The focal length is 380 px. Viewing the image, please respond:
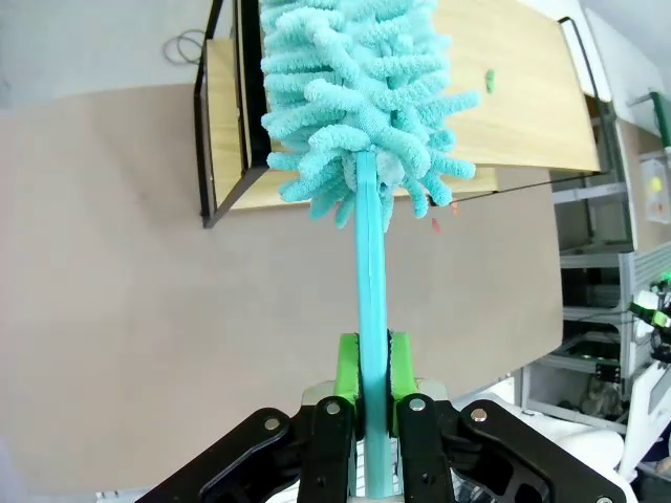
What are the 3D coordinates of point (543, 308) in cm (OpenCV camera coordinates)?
(49.9, 12.3, 81.9)

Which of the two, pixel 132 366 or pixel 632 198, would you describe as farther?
pixel 632 198

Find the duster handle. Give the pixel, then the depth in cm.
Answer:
[370,271], 12.5 cm

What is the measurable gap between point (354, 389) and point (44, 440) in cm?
57.8

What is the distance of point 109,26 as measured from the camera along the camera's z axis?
3.829 feet

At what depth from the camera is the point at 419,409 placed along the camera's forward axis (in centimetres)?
9.9

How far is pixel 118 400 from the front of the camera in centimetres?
45.9

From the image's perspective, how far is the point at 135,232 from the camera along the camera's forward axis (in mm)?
478

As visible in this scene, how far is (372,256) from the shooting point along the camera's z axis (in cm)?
12.4

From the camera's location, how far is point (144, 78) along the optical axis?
4.079ft

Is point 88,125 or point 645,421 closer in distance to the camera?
point 88,125

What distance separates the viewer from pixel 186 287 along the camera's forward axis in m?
0.507

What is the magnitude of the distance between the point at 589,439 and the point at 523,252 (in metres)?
0.436

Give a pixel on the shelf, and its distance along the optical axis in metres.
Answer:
[513,105], 0.301 metres

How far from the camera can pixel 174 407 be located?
493 mm

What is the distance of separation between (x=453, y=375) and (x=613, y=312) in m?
1.336

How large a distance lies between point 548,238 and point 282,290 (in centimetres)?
66.2

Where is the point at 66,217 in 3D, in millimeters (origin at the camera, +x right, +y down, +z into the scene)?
(-375, -55, 435)

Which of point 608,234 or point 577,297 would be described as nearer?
point 577,297
